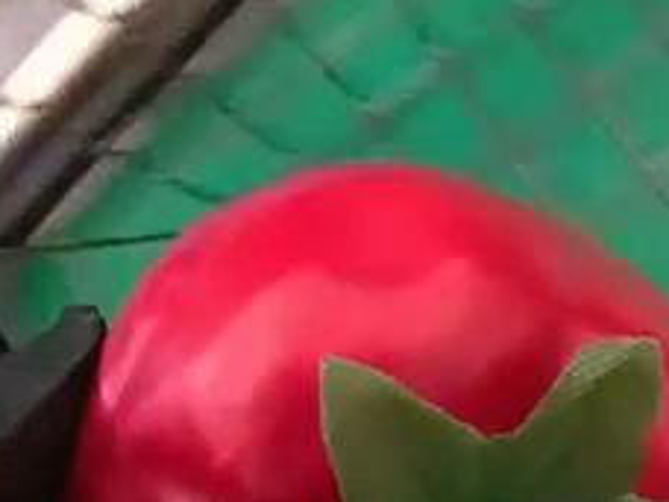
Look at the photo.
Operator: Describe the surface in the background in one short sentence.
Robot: It is a green surface with a pattern of tile-like patches separated by greyish lines.
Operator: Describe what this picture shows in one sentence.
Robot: A close-up shows a shiny, rounded red object with green leaf-like pieces in front of a green patterned surface, with a dark piece at the left edge.
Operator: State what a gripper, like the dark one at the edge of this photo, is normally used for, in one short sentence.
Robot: It is normally used for grasping and holding objects.
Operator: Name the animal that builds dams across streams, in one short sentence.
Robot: Beavers build dams across streams.
Operator: Order the point at column 635, row 139 and the red tomato at pixel column 406, row 441 by distance to the camera: which is closest? Format: JSON
Robot: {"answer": "red tomato at pixel column 406, row 441"}
